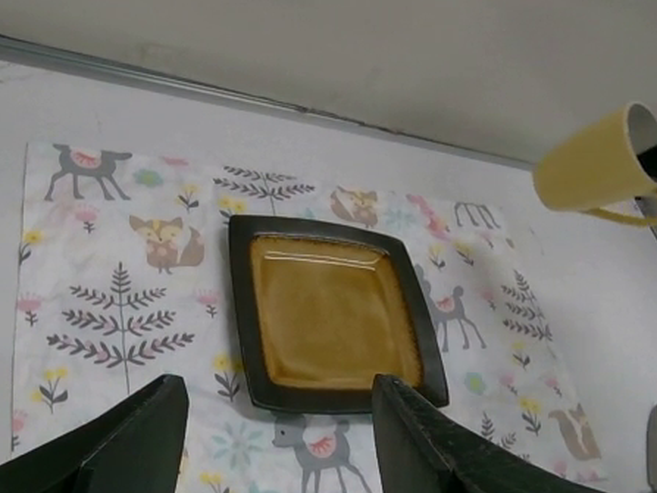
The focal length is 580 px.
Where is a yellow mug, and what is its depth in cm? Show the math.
Location: (593, 172)
Opposite edges: (534, 177), (639, 164)
Size in pixels = √((639 − 534)² + (177 − 164)²) = 106 px
Physical size ≈ 9.9 cm
Distance from the camera = focal length × physical size ÷ size in pixels = 580 × 9.9 ÷ 106 = 54.2 cm
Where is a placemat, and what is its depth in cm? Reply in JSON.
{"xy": [125, 287], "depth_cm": 47.8}
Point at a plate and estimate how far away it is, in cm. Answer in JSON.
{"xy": [331, 312], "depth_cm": 54.1}
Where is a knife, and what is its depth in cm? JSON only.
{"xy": [654, 442], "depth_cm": 62.8}
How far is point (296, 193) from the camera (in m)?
0.610
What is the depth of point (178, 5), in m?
0.579
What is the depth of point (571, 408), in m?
0.601
